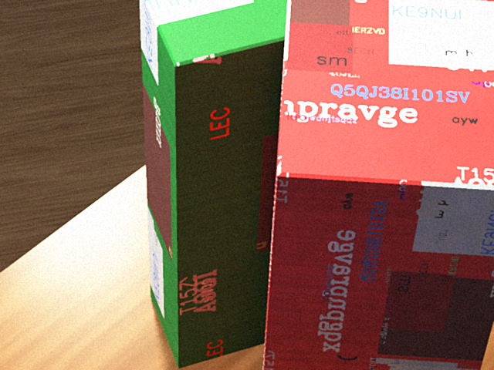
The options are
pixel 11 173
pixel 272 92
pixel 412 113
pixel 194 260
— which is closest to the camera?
pixel 412 113

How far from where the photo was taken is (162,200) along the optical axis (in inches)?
21.99

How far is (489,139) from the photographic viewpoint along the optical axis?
0.425 m

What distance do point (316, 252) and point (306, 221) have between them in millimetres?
15

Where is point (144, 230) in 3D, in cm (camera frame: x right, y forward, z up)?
(-4.3, 66.1, -1.9)

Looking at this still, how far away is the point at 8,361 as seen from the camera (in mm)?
620

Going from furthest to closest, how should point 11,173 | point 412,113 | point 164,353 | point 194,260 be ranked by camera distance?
point 11,173
point 164,353
point 194,260
point 412,113

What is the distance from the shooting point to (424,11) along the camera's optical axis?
45.5cm

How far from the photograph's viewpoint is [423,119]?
0.429 m

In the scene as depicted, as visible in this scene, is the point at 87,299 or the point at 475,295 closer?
the point at 475,295

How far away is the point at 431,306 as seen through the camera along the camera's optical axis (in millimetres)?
460

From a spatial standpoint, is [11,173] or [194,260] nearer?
[194,260]

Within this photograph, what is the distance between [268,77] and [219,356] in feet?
0.527

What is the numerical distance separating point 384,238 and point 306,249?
0.074 ft

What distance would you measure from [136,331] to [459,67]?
234 mm

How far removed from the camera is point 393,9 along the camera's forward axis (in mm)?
455

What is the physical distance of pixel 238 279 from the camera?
1.918 ft

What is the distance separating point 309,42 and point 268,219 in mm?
127

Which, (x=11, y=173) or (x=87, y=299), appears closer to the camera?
(x=87, y=299)

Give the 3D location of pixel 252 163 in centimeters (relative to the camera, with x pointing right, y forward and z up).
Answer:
(0.2, 53.2, 0.7)

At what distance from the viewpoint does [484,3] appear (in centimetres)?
45.7

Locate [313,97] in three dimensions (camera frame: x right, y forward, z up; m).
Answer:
(0.018, 0.433, 0.024)

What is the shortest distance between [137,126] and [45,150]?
0.141 m
